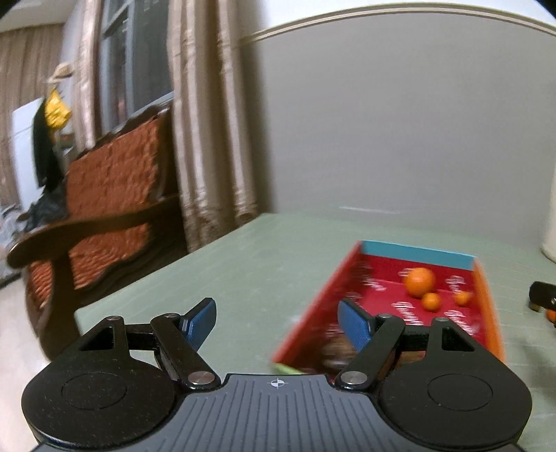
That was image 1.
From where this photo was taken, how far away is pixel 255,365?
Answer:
I'd estimate 22.3 cm.
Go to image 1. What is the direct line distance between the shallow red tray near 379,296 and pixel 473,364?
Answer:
It's about 26.4 cm.
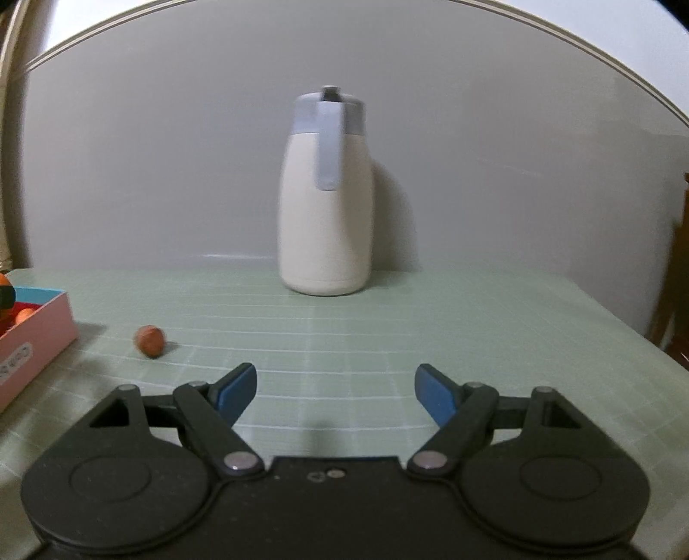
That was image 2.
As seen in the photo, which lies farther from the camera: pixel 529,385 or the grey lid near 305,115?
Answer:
The grey lid near 305,115.
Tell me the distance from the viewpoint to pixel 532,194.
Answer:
Around 49.0 cm.
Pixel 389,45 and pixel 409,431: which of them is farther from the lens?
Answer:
Pixel 389,45.
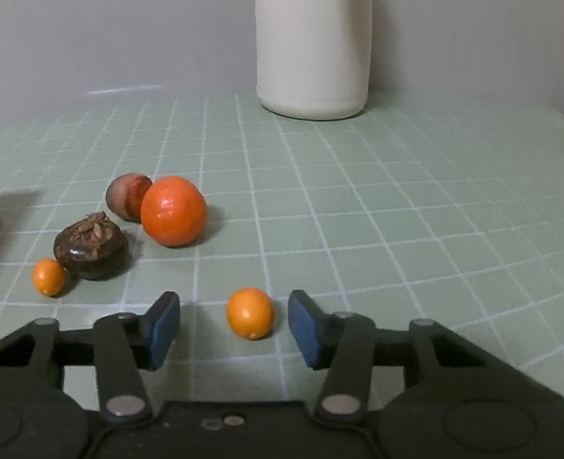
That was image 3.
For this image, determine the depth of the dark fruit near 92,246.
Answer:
16.9 cm or so.
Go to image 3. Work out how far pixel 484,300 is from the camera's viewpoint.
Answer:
17.6 cm.
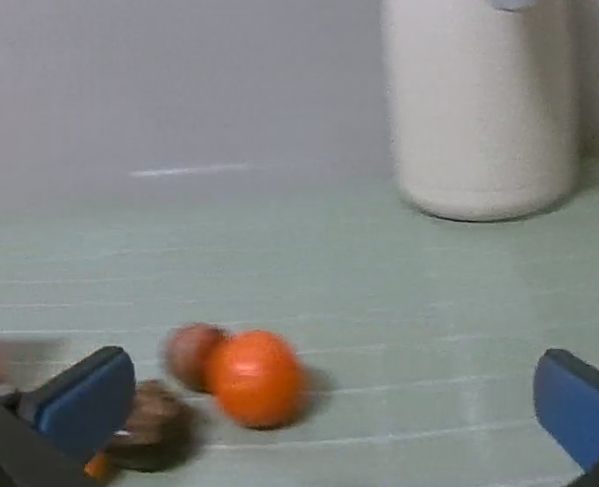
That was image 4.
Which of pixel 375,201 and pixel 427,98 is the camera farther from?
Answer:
My answer is pixel 375,201.
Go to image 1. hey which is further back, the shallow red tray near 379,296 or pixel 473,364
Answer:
The shallow red tray near 379,296 is deeper.
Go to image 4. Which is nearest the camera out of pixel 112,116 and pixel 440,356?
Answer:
pixel 440,356
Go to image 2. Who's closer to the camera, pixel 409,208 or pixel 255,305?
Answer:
I'd say pixel 255,305.
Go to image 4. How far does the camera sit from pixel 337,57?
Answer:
About 51.5 cm.
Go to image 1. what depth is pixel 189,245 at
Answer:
I'd estimate 73.5 cm.
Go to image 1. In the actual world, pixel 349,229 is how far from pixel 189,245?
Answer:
Roughly 45.8 cm in a straight line.
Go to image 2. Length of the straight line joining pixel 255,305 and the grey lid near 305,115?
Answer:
Just about 24.5 cm.
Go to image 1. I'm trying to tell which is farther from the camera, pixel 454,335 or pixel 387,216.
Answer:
Probably pixel 387,216.
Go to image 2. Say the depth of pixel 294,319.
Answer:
Estimated at 36.0 cm.
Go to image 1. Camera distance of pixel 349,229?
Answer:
About 54.4 cm from the camera.
